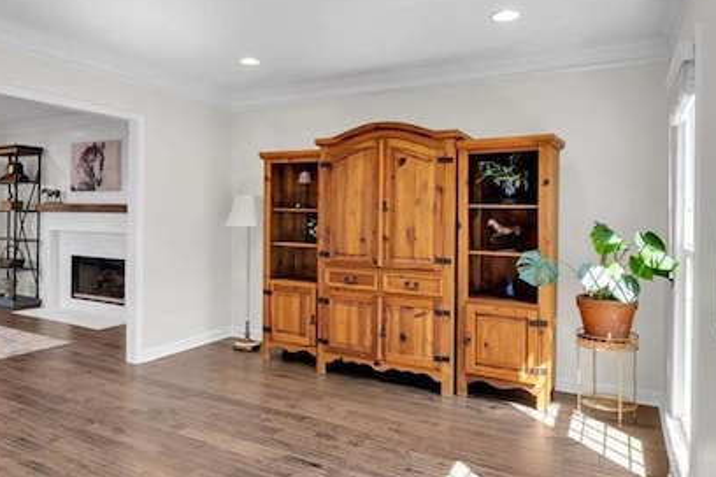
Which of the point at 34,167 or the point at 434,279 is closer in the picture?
the point at 434,279

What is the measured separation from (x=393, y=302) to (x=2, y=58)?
325cm

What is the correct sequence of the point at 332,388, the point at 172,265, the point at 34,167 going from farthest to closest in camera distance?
the point at 34,167, the point at 172,265, the point at 332,388

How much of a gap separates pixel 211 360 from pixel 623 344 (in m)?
3.22

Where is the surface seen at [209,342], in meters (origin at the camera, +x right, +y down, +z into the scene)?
(-1.50, 1.04, 5.36)

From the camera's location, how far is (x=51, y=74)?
3.78m

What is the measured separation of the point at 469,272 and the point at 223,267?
8.57 ft

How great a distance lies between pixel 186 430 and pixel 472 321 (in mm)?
2072

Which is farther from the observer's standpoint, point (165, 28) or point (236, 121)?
point (236, 121)

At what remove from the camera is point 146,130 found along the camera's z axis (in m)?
4.57

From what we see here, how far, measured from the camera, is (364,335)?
170 inches

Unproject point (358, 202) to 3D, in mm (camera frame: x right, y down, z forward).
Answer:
(-5, -289, 4276)

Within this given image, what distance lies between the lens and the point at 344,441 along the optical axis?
3.18 metres

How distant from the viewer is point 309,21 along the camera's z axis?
3.44 meters

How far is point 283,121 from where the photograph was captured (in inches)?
209

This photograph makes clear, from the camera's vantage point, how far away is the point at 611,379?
4.15 meters

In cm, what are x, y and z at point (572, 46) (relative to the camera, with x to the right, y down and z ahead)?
(153, -138, 397)

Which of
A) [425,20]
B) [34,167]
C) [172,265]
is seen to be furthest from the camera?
[34,167]

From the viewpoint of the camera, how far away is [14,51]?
3510 millimetres

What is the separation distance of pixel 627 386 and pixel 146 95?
4.45 meters

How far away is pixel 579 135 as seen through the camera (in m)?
4.13

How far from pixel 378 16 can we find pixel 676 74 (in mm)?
1673
